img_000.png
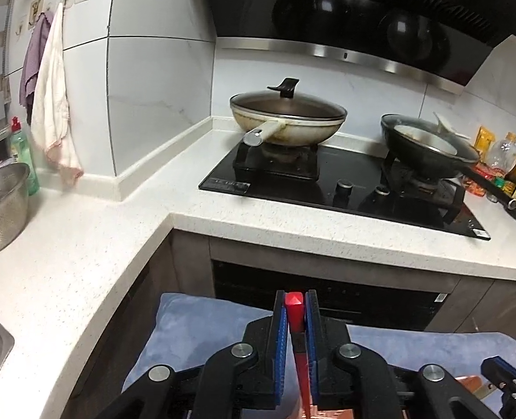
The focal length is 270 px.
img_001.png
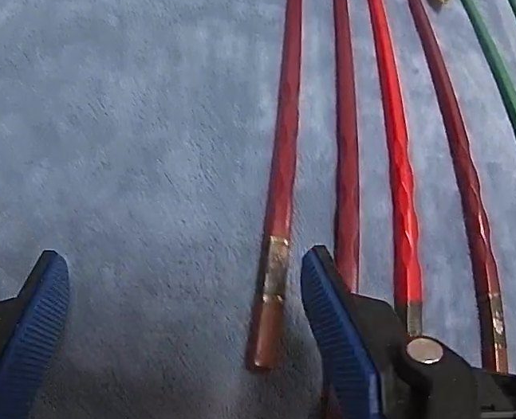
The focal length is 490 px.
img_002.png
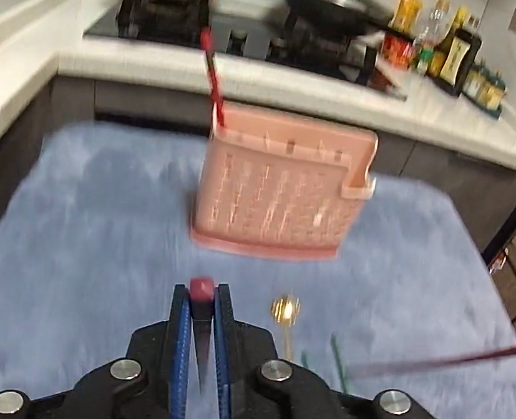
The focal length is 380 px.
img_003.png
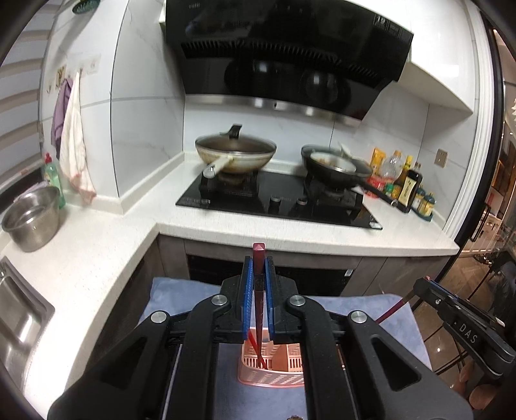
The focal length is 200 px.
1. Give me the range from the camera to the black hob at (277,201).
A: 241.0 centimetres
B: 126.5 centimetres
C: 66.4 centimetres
C
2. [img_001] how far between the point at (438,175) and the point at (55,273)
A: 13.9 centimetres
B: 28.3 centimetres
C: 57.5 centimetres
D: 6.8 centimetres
A
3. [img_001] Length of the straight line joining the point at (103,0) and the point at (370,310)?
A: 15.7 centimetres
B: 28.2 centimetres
A
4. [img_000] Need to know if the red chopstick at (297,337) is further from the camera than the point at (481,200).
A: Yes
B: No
B
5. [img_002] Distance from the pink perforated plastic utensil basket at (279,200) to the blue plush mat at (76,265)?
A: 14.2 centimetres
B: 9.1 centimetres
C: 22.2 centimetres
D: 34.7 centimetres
C
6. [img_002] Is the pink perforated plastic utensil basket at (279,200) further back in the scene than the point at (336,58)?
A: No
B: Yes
A
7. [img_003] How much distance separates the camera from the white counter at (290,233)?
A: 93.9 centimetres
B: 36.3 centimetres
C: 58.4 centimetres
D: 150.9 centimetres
C
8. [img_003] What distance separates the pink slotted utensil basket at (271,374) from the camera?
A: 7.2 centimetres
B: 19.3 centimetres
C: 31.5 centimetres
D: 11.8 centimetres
B
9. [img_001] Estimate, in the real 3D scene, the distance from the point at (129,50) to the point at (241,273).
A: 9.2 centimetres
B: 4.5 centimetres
A
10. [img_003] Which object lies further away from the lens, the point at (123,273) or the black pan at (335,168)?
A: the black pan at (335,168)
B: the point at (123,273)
A
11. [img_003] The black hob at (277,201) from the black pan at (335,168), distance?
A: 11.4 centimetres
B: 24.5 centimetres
B
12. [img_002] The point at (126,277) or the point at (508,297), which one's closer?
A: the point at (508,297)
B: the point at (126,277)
B
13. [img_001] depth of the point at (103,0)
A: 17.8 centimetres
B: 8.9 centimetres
A
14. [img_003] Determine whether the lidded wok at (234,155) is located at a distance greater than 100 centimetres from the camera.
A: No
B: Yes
A
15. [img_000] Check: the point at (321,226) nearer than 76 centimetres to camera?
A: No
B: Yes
B
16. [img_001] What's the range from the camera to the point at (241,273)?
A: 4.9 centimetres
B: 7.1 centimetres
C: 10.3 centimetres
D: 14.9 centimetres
D
